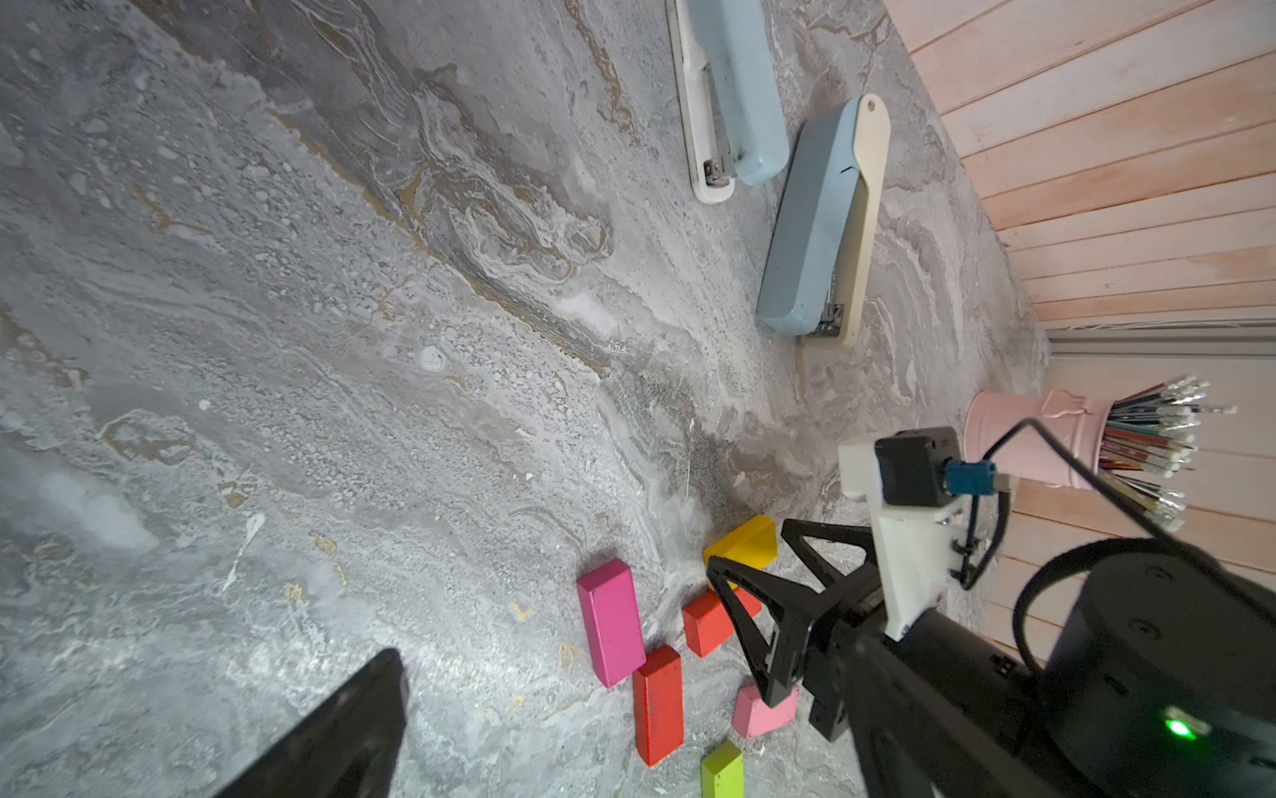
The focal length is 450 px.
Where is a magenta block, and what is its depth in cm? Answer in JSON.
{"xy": [609, 602], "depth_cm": 24.2}
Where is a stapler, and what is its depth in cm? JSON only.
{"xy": [715, 28], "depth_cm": 21.8}
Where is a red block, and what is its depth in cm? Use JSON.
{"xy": [658, 679], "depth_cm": 26.9}
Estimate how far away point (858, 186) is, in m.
0.295
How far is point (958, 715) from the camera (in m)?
0.071
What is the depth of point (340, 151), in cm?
16.8
